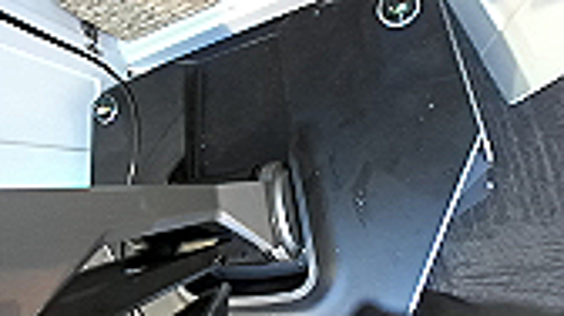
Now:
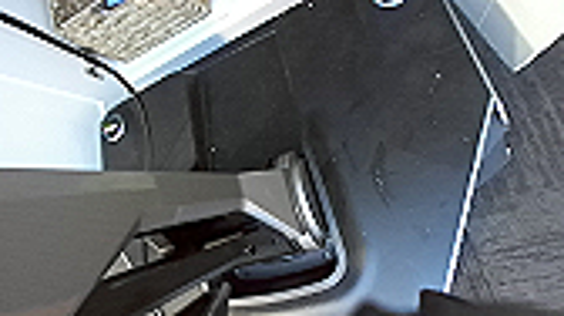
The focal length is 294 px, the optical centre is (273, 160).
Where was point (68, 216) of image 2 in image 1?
[26, 234]
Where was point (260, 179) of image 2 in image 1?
[239, 190]
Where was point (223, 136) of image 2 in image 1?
[214, 133]
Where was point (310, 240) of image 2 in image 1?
[283, 252]
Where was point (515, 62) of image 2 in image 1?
[512, 95]
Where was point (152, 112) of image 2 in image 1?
[146, 100]
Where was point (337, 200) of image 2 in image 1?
[316, 215]
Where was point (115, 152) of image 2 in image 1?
[106, 136]
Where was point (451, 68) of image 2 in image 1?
[445, 99]
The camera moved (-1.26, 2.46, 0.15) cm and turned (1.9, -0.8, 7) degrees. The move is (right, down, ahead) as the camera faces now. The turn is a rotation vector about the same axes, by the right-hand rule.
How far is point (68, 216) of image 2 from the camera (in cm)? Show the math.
Same point in image 1: (26, 234)
Lens distortion: small
Without the rotation = (26, 234) rotated by (-1.9, 0.8, -7) degrees = (42, 273)
Shift in y = 273 - 216 = 57 px
Pixels from centre = 273 - 160 = 113 px
Depth = (focal length * move down - pixels from centre * move ahead) / shift = (294 * 2.46 - 113 * 0.15) / 57 = (723.24 - 16.95) / 57 = 706.29 / 57 = 12.4 cm
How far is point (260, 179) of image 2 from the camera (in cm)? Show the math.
Same point in image 1: (239, 190)
Lens distortion: small
Without the rotation = (239, 190) rotated by (-1.9, 0.8, -7) degrees = (248, 204)
Shift in y = 204 - 179 = 25 px
Pixels from centre = 204 - 160 = 44 px
Depth = (focal length * move down - pixels from centre * move ahead) / shift = (294 * 2.46 - 44 * 0.15) / 25 = (723.24 - 6.6) / 25 = 716.64 / 25 = 28.7 cm
